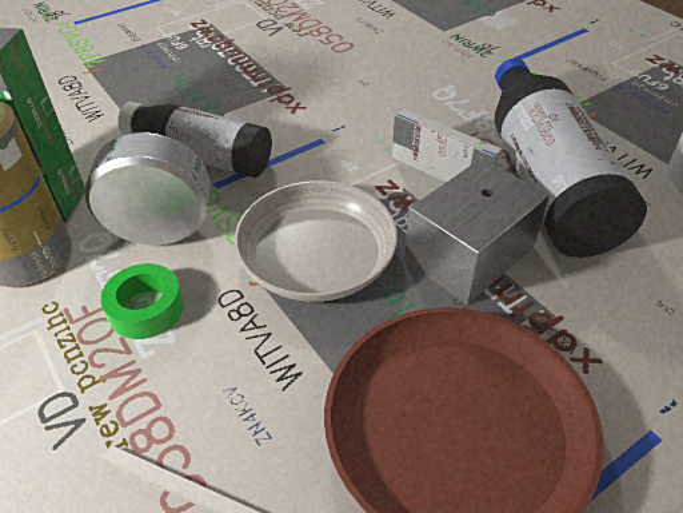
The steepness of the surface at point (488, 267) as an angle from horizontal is 90°.
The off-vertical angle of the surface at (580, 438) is 51°.
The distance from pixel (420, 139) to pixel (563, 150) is 11.7 cm.
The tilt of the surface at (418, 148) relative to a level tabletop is 90°.
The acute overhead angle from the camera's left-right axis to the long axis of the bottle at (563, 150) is 83°.
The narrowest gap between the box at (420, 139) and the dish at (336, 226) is 7.0 cm.
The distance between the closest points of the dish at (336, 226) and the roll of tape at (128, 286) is 4.5 cm.
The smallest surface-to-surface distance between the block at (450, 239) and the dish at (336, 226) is 0.7 cm.
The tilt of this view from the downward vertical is 43°.
